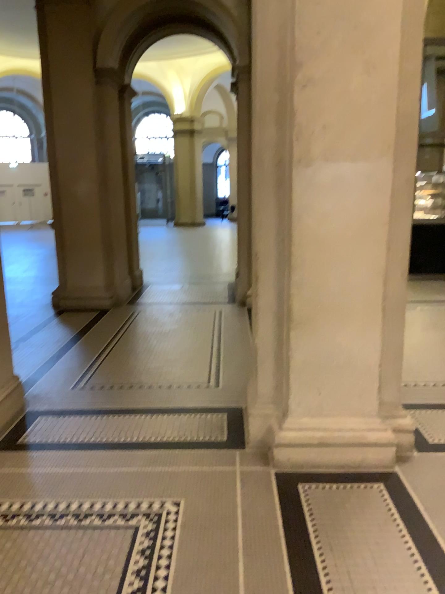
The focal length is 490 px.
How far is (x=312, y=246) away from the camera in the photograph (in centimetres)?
275

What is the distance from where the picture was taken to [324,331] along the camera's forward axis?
2844mm

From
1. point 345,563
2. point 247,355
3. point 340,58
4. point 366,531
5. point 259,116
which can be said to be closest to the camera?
point 345,563

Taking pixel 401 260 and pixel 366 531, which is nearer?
pixel 366 531

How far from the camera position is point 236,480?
9.04ft

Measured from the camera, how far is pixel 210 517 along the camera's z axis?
96.3 inches

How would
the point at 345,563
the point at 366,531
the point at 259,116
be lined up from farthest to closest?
the point at 259,116 > the point at 366,531 > the point at 345,563

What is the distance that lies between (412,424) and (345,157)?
5.94ft

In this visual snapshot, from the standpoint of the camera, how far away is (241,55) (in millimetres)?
2875

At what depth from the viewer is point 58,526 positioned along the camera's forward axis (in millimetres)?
2408

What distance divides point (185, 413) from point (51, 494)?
1148 mm

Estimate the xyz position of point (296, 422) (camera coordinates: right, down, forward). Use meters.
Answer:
(0.45, 0.78, 2.93)

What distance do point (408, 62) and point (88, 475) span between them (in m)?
2.87

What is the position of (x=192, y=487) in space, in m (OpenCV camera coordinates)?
(-0.16, 1.07, 2.69)

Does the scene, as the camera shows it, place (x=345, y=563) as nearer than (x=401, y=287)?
Yes

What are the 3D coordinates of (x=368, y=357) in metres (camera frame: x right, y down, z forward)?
(0.85, 0.39, 2.86)

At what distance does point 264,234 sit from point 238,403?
1522mm

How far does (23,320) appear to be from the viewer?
4.97m

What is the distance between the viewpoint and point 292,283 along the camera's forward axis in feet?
9.17

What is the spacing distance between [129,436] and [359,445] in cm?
146

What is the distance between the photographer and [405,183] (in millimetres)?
2836

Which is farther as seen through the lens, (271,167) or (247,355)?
(247,355)

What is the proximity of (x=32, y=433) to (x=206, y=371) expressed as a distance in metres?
1.58
